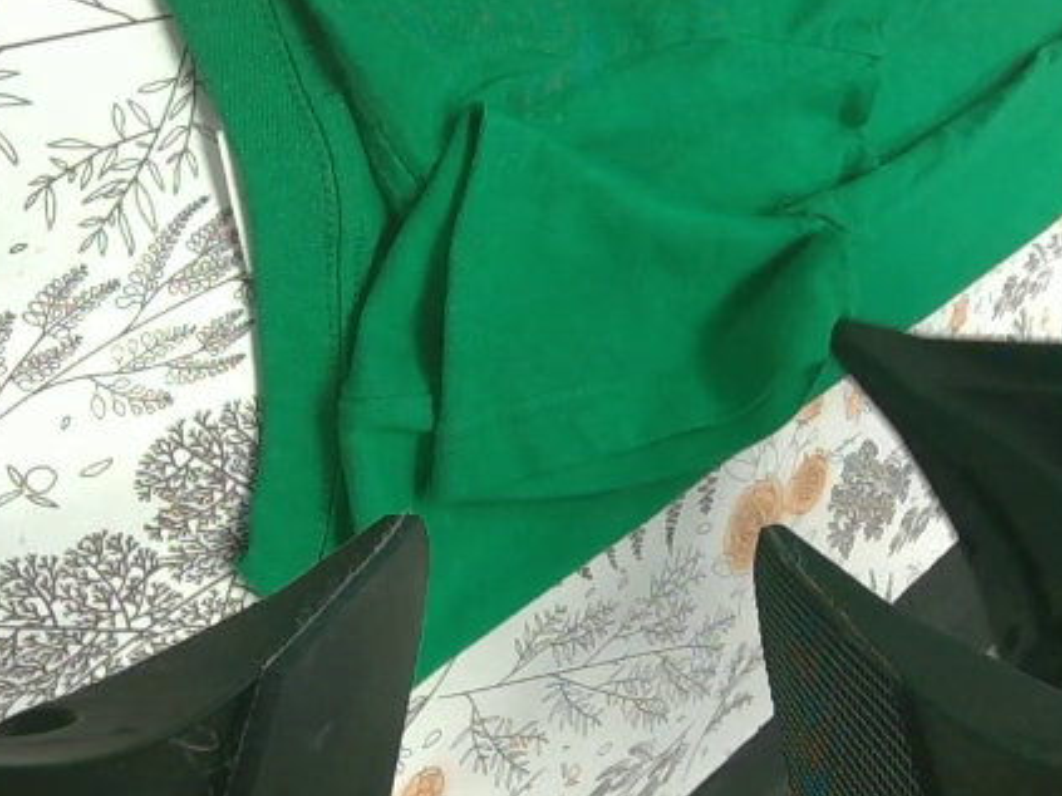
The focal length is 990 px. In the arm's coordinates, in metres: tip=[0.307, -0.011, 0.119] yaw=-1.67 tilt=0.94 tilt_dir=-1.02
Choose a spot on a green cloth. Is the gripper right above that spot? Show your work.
Green cloth: pixel (606, 101)
Going straight down, the gripper lands at: (230, 389)
Gap right in the picture: about 0.106 m
Gap up in the picture: about 0.058 m
Picture right, in the arm's axes = (cos(yaw), sin(yaw)) = (cos(-1.67), sin(-1.67)) = (-0.099, -0.995)
Picture up, in the arm's axes = (-sin(yaw), cos(yaw)) = (0.995, -0.099)
Move = gap right * picture right + gap up * picture up = 0.106 * (-0.099, -0.995) + 0.058 * (0.995, -0.099) = (0.047, -0.111) m
New position = tip + move = (0.307, -0.011) + (0.047, -0.111) = (0.354, -0.122) m
Length of the move = sqrt(0.047^2 + (-0.111)^2) = 0.121 m
Lined up (within 0.02 m)? 0.121 >= 0.02, so no
